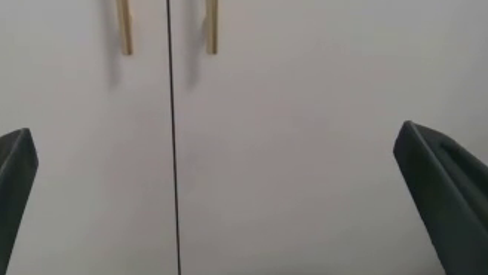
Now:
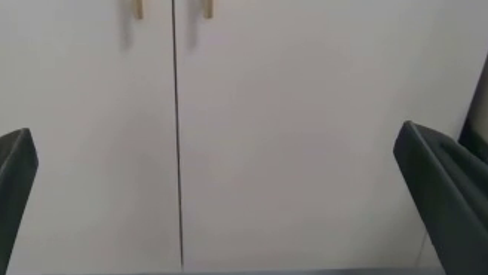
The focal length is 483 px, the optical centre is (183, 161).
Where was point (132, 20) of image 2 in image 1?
[120, 55]
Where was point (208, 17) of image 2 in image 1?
[211, 52]
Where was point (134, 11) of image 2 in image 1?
[122, 45]
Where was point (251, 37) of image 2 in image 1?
[263, 74]
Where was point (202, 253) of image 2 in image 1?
out of view
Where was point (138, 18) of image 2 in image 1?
[127, 54]
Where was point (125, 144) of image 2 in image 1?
[114, 193]
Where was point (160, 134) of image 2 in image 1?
[155, 182]
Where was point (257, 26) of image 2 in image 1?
[270, 60]
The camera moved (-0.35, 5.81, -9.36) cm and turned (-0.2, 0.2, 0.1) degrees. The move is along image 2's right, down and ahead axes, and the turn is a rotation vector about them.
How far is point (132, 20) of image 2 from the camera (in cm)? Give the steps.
In image 1: (120, 55)
Lens distortion: small
Without the rotation = (120, 55) rotated by (0.2, -0.2, -0.1) degrees = (118, 53)
Shift in y = 53 - 20 = 33 px
Pixels from centre = 53 - 161 = -108 px
Depth = (focal length × move down - pixels from centre × move ahead) / shift = (483 × 5.81 - (-108) × (-9.36)) / 33 = (2806.23 - 1010.88) / 33 = 1795.35 / 33 = 54.4 cm
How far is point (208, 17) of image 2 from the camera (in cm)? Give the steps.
In image 1: (211, 52)
Lens distortion: small
Without the rotation = (211, 52) rotated by (0.2, -0.2, -0.1) degrees = (209, 50)
Shift in y = 50 - 17 = 33 px
Pixels from centre = 50 - 161 = -111 px
Depth = (focal length × move down - pixels from centre × move ahead) / shift = (483 × 5.81 - (-111) × (-9.36)) / 33 = (2806.23 - 1038.96) / 33 = 1767.27 / 33 = 53.6 cm
